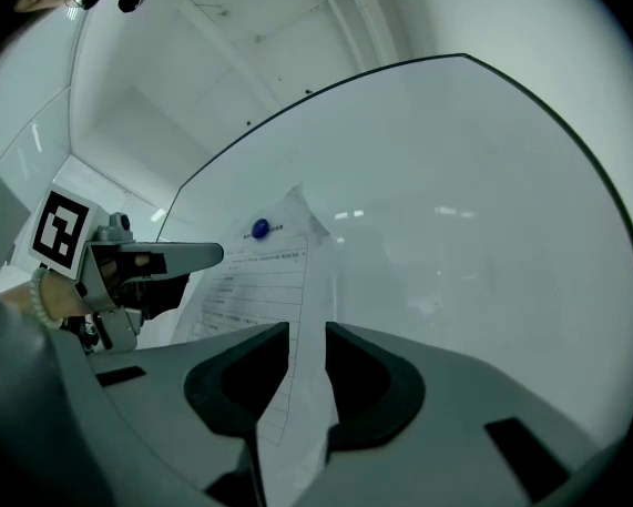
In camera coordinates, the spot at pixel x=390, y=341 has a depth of 8.3 centimetres.
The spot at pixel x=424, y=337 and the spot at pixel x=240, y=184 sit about 38.1 centimetres from each other.
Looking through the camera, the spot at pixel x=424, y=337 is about 10.6 centimetres away.
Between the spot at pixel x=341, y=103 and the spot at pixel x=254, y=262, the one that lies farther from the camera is the spot at pixel x=341, y=103.
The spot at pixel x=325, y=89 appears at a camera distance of 32.3 centimetres.
